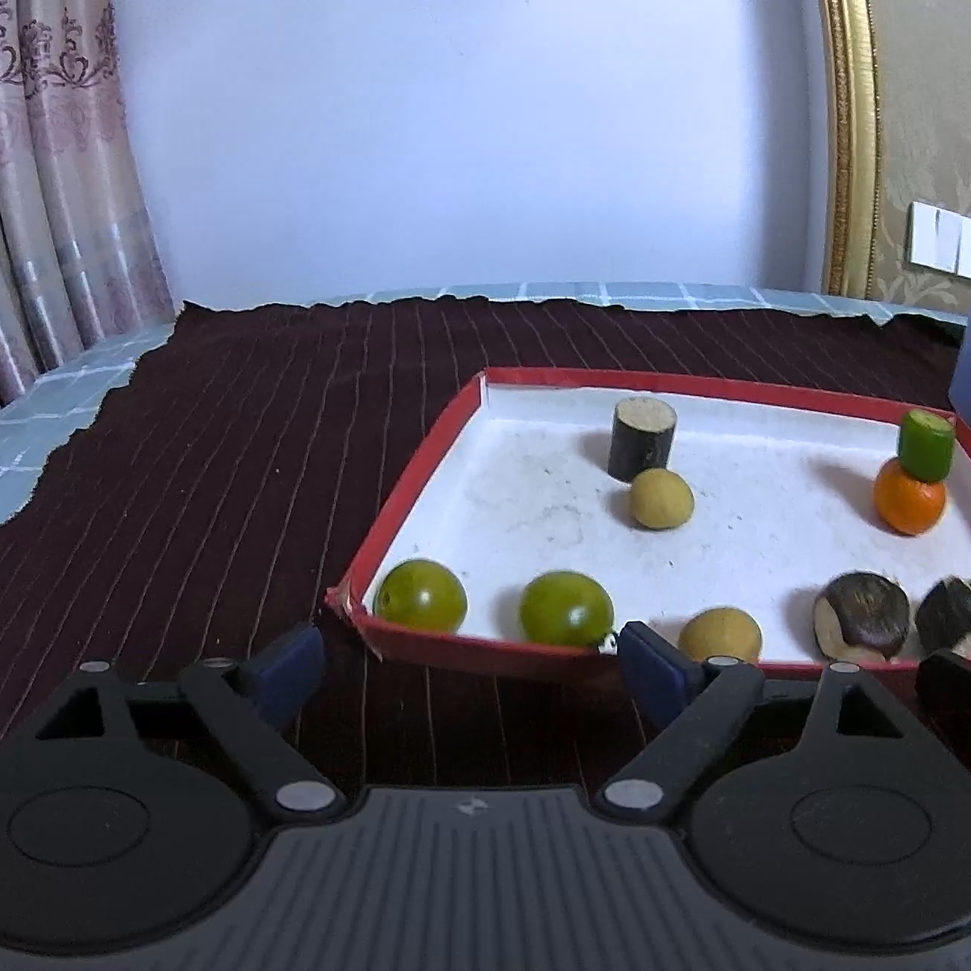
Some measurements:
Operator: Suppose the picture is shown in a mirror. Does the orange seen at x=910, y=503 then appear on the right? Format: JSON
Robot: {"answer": "no"}
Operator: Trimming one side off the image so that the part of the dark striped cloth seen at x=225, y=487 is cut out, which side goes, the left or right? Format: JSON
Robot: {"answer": "left"}
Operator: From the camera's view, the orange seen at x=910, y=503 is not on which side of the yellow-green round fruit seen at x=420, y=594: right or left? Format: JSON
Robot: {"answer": "left"}
